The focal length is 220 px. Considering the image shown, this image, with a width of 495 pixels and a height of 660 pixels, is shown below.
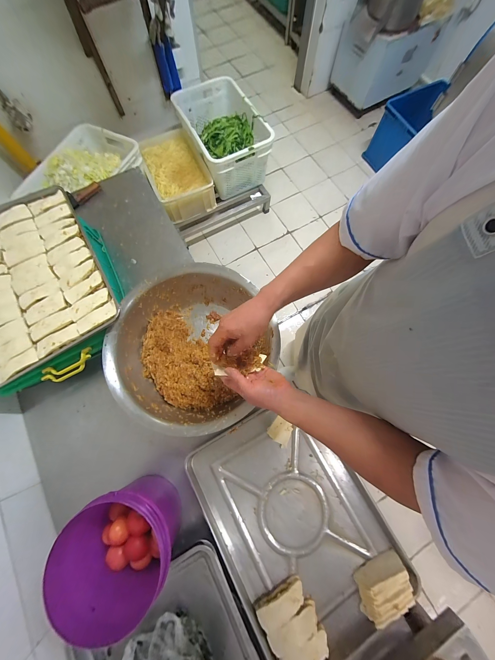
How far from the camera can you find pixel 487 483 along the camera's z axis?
229 millimetres

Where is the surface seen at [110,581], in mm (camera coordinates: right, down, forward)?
(-304, 558, 478)

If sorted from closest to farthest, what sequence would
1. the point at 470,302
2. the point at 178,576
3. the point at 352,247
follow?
the point at 470,302, the point at 352,247, the point at 178,576

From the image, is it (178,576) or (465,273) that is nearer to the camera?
(465,273)

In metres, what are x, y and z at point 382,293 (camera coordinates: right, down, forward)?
(0.194, -0.052, 0.310)

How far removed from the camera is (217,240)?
1686mm

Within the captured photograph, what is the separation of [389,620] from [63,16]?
2500 millimetres

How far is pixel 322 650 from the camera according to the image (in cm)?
49.8

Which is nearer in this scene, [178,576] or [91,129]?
[178,576]

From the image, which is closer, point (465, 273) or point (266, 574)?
point (465, 273)

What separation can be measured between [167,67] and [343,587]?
101.90 inches

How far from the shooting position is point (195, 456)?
1.973ft

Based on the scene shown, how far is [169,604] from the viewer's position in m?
0.521

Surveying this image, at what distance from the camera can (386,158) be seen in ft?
4.963

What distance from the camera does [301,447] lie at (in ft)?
2.119

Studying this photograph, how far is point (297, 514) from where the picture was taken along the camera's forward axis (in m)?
0.602

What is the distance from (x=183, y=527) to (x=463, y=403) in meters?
0.703

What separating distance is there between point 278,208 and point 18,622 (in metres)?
2.163

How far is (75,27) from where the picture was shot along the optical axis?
1.055m

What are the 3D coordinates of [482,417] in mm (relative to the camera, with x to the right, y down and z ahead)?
(222, 82, 203)

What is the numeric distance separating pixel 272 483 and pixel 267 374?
369 mm

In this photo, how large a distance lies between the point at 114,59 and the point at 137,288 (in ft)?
5.221

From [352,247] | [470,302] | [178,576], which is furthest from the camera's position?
[178,576]
